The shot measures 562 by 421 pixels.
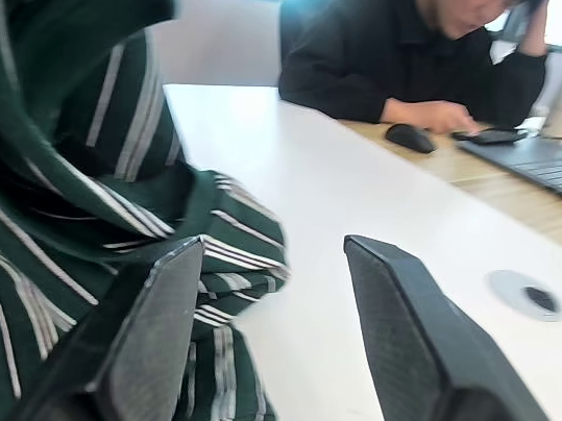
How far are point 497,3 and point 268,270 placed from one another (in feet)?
2.584

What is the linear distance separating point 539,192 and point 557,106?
47.7cm

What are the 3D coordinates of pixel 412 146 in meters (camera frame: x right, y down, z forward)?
(0.244, -0.118, 0.618)

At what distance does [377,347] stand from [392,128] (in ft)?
2.117

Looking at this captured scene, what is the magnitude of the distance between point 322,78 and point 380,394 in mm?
752

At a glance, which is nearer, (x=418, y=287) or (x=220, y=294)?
(x=418, y=287)

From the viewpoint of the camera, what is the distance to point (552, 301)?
0.278m

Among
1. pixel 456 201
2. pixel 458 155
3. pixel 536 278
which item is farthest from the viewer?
pixel 458 155

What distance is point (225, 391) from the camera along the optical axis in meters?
0.144

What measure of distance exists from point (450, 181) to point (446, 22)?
1.453 ft

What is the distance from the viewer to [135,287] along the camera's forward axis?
63 millimetres

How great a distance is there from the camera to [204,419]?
0.431 ft

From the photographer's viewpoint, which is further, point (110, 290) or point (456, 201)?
point (456, 201)

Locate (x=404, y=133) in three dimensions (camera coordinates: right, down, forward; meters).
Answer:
(0.233, -0.144, 0.631)

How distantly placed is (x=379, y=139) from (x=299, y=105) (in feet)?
0.711

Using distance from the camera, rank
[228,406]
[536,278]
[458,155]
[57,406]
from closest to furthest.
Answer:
1. [57,406]
2. [228,406]
3. [536,278]
4. [458,155]

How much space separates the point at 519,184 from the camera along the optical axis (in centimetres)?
53.1

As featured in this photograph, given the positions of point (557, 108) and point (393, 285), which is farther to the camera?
point (557, 108)

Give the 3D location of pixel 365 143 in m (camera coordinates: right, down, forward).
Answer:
(0.154, -0.122, 0.604)

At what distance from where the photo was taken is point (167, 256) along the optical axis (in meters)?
0.075

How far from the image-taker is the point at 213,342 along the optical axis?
165mm

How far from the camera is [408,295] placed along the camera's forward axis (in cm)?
6.4

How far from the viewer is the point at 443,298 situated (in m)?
0.064
